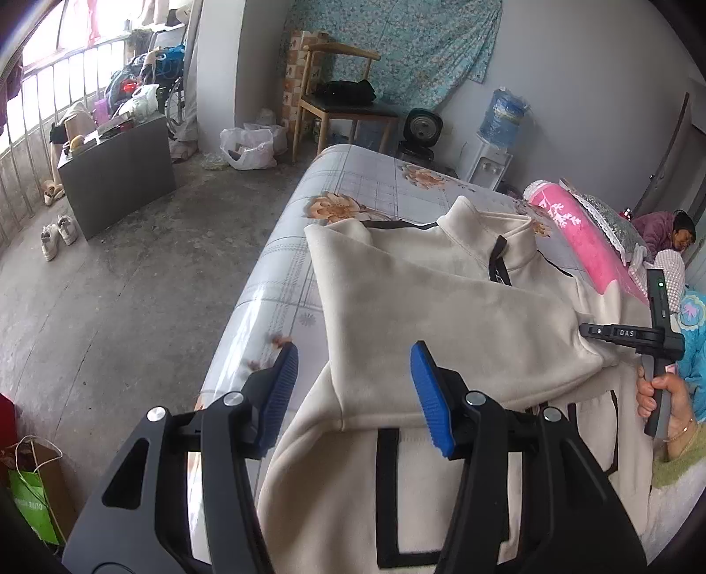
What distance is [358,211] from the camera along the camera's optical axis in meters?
0.377

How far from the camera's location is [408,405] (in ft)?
0.634

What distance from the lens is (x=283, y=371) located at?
3.82 inches

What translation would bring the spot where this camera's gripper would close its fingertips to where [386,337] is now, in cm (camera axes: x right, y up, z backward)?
(2.7, -1.4, -9.9)

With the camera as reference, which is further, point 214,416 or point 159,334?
point 159,334

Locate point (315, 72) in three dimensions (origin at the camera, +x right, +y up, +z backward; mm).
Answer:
(-246, 1303, -1307)

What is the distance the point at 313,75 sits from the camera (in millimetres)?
1305

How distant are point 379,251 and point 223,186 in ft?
3.893

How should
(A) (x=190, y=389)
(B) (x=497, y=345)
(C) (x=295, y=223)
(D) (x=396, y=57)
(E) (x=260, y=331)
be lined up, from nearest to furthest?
(E) (x=260, y=331), (B) (x=497, y=345), (C) (x=295, y=223), (A) (x=190, y=389), (D) (x=396, y=57)

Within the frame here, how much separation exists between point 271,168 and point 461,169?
1.325 meters

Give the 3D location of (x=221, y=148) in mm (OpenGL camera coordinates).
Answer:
(-732, 727, -1225)

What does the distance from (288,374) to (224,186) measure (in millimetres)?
1334

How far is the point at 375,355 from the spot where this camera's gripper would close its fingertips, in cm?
8.9

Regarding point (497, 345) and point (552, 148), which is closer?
point (497, 345)

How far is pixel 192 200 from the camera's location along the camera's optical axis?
1.062 m

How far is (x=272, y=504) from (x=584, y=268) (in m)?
0.655

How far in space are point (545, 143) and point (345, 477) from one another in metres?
2.318

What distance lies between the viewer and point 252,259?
917 millimetres

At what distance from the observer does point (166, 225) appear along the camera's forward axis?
92.8 cm

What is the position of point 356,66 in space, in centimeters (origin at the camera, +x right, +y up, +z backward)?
(0.8, 141.3, -137.6)

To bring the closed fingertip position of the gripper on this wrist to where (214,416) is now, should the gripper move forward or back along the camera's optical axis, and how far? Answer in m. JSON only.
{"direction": "back", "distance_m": 0.065}

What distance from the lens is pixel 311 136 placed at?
1.629 meters

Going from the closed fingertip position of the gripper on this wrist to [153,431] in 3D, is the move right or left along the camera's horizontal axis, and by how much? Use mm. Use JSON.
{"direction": "left", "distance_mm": 59}

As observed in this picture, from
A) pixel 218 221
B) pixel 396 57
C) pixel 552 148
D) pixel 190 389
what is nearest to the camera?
pixel 190 389

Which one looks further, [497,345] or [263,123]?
[263,123]

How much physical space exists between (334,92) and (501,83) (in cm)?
121.6

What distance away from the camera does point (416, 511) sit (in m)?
0.143
